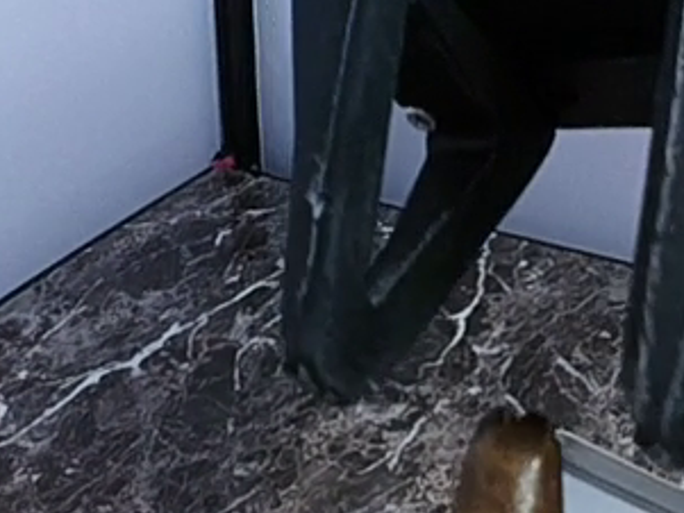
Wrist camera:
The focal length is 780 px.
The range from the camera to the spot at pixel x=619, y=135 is 24.9 in.
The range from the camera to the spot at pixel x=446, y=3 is 5.0 in.
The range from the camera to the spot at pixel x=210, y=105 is 31.7 in.
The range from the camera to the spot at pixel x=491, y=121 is 5.5 in.
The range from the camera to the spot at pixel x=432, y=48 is 5.0 in.
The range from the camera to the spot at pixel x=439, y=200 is 5.3 in.
